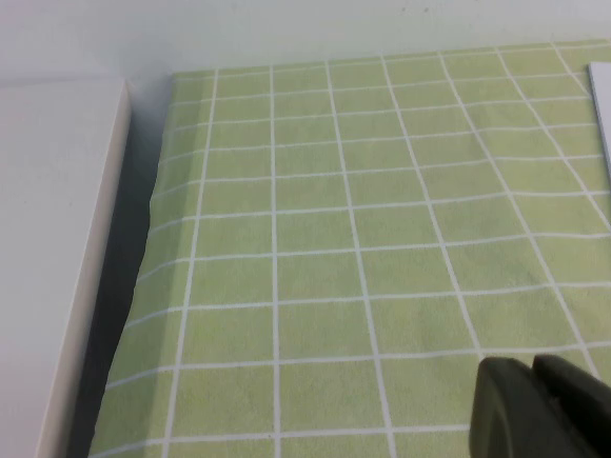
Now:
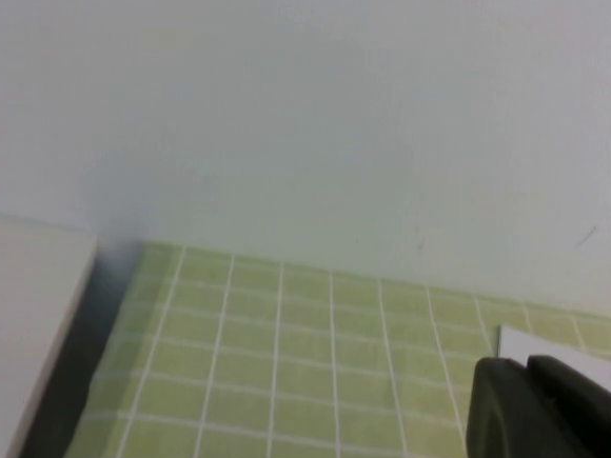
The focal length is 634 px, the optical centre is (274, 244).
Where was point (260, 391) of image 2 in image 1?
[329, 173]
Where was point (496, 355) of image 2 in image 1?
[591, 90]
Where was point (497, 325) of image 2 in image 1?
[585, 65]
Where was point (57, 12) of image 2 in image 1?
out of view
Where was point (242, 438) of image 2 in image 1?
[320, 215]
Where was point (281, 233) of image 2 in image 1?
[317, 22]
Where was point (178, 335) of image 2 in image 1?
[229, 144]
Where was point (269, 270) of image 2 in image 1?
[313, 71]
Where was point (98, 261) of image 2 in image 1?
[133, 111]
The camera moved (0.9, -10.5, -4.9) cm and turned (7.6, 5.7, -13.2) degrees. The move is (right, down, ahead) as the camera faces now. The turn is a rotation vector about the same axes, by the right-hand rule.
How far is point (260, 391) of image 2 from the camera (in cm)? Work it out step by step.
Same point in image 1: (329, 173)
Lens distortion: small
Corrected for the turn = (329, 173) rotated by (-7.6, -5.7, 13.2) degrees = (271, 264)
Parallax in y = 264 - 391 = -127 px
Pixels from centre = 264 - 244 = 20 px
Depth = (focal length * move down - pixels from centre * move ahead) / parallax = (634 * (-10.5) - 20 * (-4.9)) / (-127) = (-6657 - (-98)) / (-127) = -6559 / (-127) = 51.6 cm
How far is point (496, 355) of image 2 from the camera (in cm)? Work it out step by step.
Same point in image 1: (591, 90)
Lens distortion: small
Corrected for the turn = (591, 90) rotated by (-7.6, -5.7, 13.2) degrees = (527, 245)
Parallax in y = 245 - 355 = -110 px
Pixels from centre = 245 - 244 = 1 px
Depth = (focal length * move down - pixels from centre * move ahead) / parallax = (634 * (-10.5) - 1 * (-4.9)) / (-110) = (-6657 - (-4.9)) / (-110) = -6652.1 / (-110) = 60.5 cm
